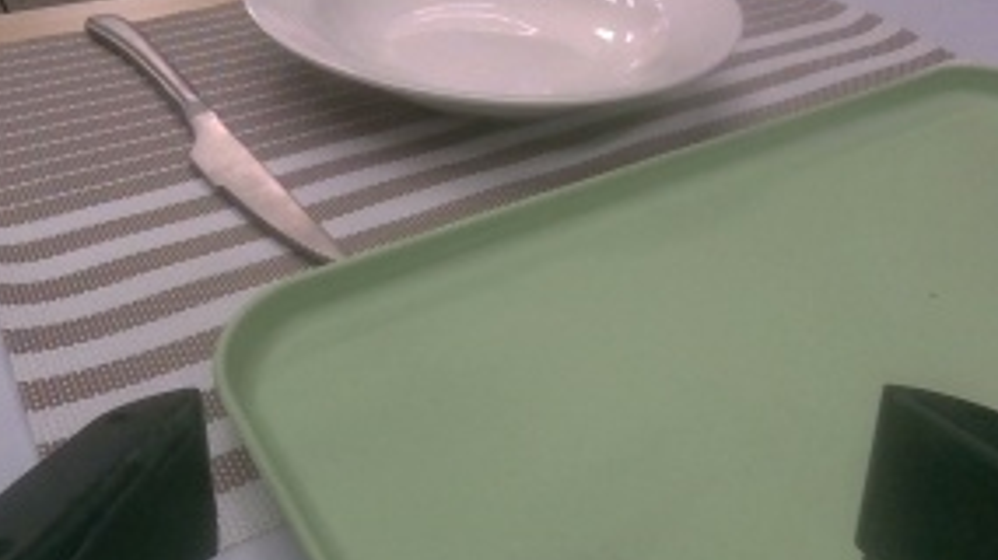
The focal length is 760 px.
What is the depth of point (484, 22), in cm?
36.7
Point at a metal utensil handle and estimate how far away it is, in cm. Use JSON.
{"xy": [110, 29], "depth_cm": 34.5}
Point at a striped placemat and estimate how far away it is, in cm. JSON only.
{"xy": [131, 260], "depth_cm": 23.9}
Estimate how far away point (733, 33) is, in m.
0.303
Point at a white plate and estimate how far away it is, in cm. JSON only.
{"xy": [495, 33], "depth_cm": 36.1}
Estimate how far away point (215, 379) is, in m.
0.187
